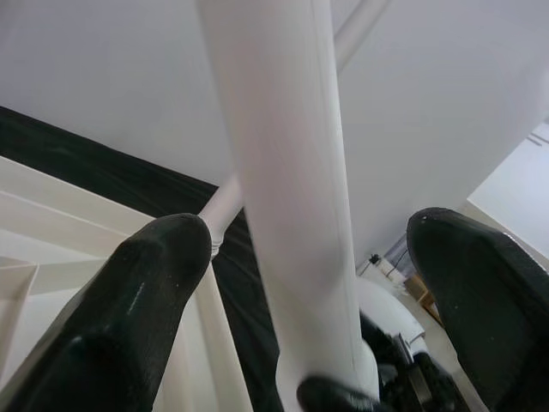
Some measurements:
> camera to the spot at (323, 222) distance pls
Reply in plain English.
Its depth is about 9.7 cm.
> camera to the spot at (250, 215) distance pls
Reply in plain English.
Maybe 10.2 cm.
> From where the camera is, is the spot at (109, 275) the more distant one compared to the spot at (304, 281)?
No.
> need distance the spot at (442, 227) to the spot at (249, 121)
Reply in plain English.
About 5.4 cm.
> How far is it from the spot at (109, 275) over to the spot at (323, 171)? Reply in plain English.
roughly 5.7 cm
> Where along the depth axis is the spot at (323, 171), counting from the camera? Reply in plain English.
9.3 cm from the camera.
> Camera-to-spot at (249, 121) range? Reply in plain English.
It's about 8.7 cm away.
